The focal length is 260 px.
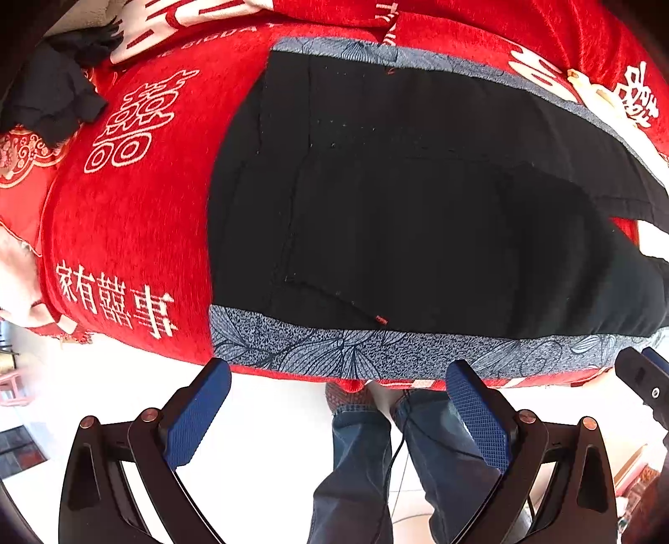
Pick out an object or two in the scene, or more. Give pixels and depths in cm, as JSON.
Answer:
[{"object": "red cloth", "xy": [125, 218], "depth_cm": 19.5}]

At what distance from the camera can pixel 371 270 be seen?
0.176m

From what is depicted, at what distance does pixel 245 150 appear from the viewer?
0.570 feet

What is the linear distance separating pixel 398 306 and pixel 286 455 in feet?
2.365

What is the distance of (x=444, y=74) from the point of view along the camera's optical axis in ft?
0.631

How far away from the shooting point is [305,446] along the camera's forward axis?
0.651 metres

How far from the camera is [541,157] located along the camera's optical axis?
0.166m

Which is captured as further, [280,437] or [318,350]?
[280,437]

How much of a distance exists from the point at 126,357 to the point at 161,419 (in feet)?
3.152

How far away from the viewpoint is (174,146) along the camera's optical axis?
19.8 centimetres

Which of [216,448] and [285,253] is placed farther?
[216,448]

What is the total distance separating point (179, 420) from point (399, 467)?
795 millimetres

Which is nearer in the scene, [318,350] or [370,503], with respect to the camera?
[318,350]

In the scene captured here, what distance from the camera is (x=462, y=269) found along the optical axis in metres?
0.166

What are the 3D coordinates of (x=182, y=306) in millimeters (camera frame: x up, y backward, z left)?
(-21, -206, 141)

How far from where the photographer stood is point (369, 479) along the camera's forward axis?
327 millimetres

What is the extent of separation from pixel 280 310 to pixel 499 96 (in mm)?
309

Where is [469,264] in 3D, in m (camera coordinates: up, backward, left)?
(0.014, -0.165, -0.094)
